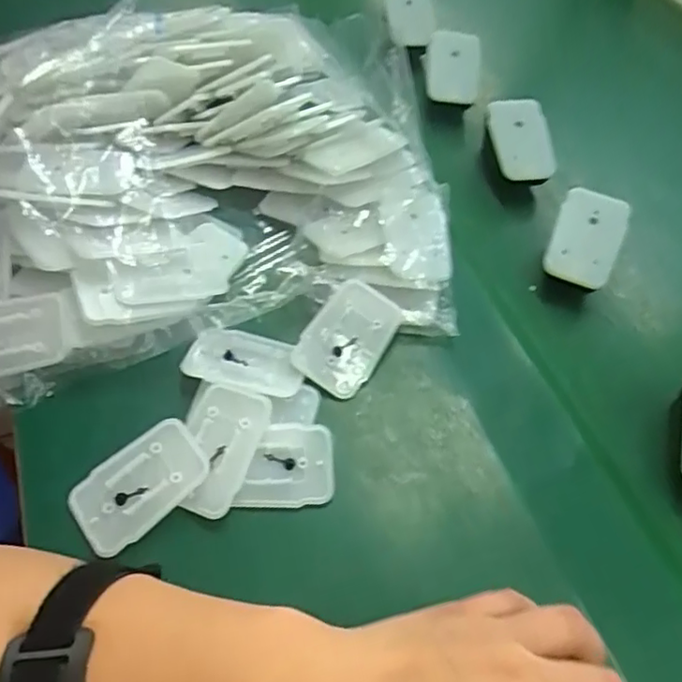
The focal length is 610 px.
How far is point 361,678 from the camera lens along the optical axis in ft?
0.727

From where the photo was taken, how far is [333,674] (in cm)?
22.2

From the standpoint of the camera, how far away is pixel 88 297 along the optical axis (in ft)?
1.151

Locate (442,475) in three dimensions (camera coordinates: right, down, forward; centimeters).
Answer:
(5.5, 7.3, 33.1)

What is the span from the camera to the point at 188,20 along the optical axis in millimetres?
409

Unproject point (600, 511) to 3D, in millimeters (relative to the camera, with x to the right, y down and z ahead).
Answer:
(144, 94, 337)

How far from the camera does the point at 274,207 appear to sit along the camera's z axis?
0.419 metres

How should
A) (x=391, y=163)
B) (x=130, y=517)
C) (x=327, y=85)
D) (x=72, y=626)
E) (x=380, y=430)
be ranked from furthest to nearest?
(x=327, y=85)
(x=391, y=163)
(x=380, y=430)
(x=130, y=517)
(x=72, y=626)

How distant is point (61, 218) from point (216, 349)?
0.388ft

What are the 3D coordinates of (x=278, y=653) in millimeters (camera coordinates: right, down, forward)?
(-23, 116, 226)

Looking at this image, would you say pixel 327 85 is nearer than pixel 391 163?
No

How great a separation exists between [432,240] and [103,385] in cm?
21.6

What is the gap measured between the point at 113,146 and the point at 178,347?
13.7 centimetres

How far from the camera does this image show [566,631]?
0.246 metres

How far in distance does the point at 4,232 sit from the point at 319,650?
0.976 feet

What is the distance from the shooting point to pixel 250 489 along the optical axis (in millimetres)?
317

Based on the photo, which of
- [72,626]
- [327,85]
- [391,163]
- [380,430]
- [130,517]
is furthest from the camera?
[327,85]

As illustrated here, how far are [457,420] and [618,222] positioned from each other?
17.3cm

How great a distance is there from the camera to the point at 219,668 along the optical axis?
223 mm

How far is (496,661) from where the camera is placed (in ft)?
0.745

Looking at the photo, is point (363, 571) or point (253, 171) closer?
point (363, 571)

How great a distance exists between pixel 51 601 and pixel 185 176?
0.903ft

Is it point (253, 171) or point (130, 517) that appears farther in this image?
point (253, 171)
